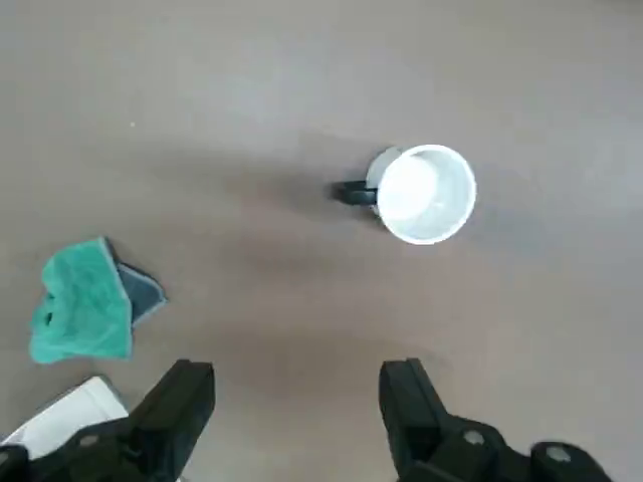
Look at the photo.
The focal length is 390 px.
[request] Depth reading at point <165, 342>?
[reply] Close to 47.3 centimeters.
[request] Depth reading at point <35, 411>?
[reply] Close to 48.2 centimeters.
[request] Depth reading at point <450, 185>?
[reply] Close to 41.5 centimeters.
